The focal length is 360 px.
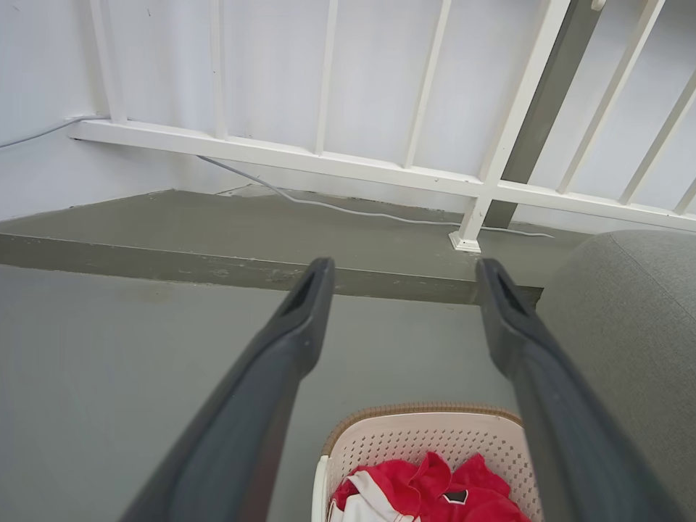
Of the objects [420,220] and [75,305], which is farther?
[420,220]

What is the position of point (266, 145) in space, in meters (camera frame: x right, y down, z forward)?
(-0.168, -0.241, 0.755)

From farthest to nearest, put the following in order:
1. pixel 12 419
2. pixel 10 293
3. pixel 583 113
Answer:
pixel 583 113, pixel 10 293, pixel 12 419

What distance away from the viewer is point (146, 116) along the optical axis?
78.3 cm

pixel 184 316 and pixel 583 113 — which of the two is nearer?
pixel 184 316

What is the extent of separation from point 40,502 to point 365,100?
951 mm

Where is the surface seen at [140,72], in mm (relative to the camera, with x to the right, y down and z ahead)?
(-412, -377, 731)

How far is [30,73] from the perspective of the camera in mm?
627

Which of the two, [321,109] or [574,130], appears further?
[574,130]

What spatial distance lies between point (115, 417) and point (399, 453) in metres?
0.409

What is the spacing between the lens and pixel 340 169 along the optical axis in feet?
2.512

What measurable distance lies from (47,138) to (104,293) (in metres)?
0.307

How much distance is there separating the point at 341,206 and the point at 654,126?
91.4 centimetres

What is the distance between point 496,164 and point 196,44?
705mm

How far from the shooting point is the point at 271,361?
0.263 ft

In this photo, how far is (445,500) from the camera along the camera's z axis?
45.7cm

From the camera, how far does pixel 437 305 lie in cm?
81.5

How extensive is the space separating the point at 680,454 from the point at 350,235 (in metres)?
0.701

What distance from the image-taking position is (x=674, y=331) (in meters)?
0.396

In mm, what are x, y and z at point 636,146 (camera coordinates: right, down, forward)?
(834, -332, 910)

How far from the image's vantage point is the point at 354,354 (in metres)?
0.680

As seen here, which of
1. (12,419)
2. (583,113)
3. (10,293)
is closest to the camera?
(12,419)

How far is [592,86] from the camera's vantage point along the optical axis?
85.9 centimetres
